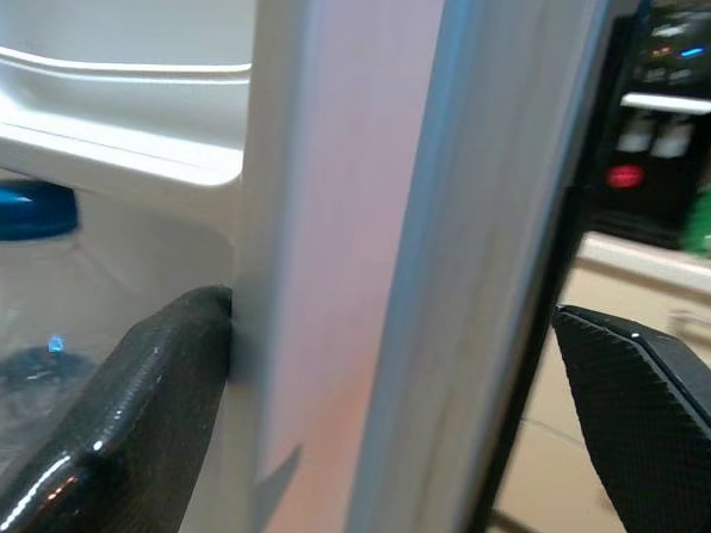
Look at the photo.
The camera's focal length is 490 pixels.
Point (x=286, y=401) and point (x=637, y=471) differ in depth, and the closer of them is point (x=637, y=471).
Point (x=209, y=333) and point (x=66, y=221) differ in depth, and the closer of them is point (x=209, y=333).
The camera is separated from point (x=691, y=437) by 0.065 m.
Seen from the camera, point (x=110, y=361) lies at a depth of 0.069 m.
